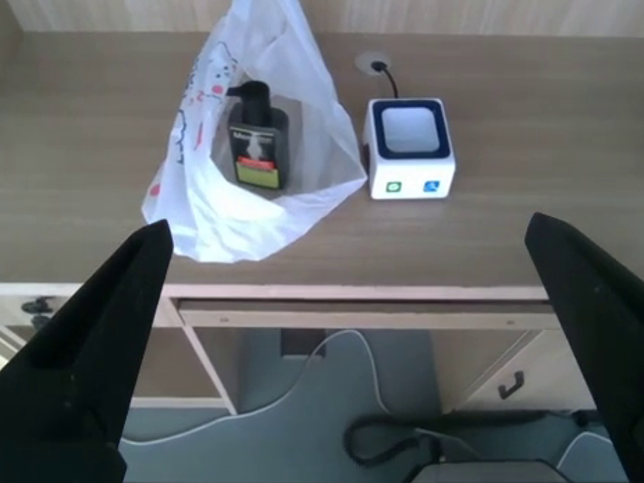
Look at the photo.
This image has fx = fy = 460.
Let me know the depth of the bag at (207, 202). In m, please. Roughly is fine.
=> 0.44 m or so.
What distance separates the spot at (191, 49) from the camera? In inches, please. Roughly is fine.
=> 29 in from the camera.
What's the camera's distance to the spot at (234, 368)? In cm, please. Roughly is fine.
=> I'd estimate 102 cm.
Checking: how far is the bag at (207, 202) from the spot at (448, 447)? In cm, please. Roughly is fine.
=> About 91 cm apart.
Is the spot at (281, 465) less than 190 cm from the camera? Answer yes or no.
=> Yes.
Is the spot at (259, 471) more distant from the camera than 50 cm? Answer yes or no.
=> Yes.
